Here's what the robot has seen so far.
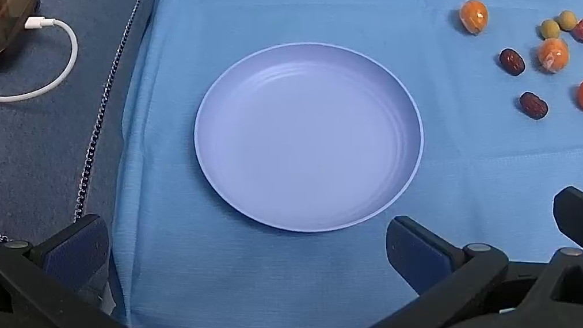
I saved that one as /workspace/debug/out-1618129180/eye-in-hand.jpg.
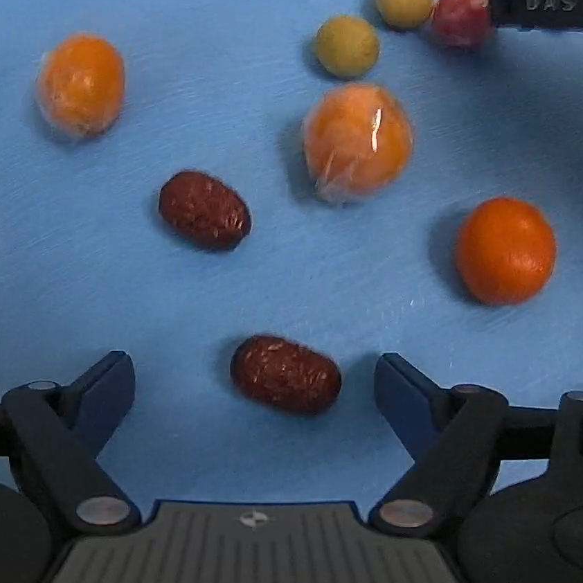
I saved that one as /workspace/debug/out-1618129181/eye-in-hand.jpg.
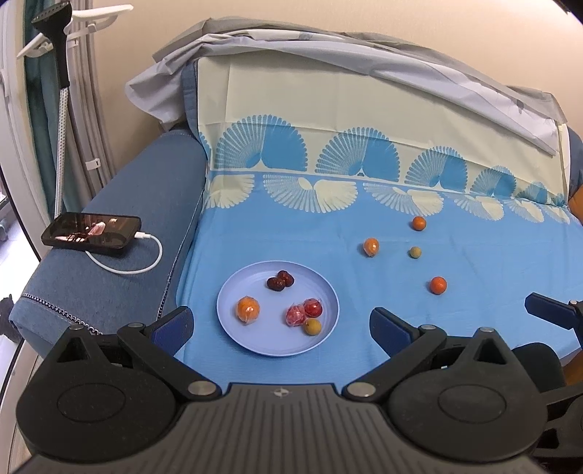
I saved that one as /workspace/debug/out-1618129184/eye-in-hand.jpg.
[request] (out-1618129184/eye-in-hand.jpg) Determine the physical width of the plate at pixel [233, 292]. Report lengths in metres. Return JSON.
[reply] {"value_m": 0.204}
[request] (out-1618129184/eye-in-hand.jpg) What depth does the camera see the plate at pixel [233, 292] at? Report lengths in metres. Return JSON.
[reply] {"value_m": 0.467}
